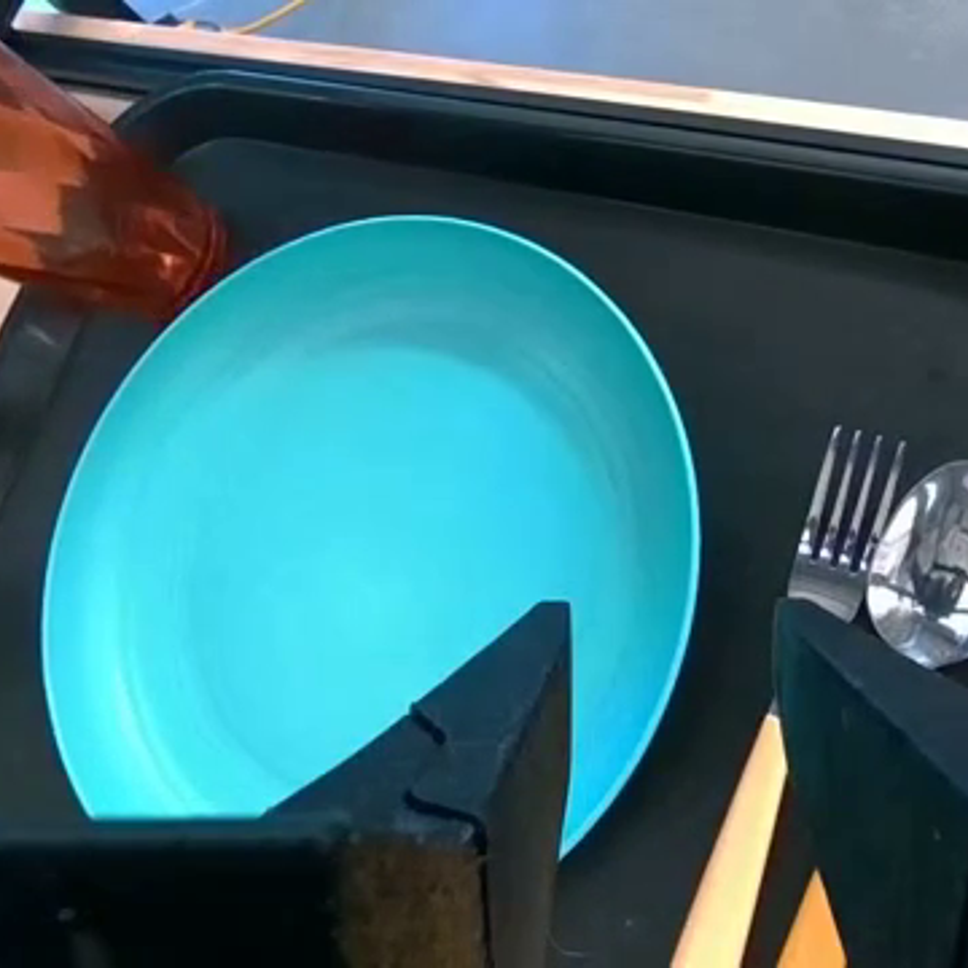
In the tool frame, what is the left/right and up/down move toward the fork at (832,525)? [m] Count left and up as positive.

(-0.065, -0.055)

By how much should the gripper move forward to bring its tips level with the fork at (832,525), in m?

0.163

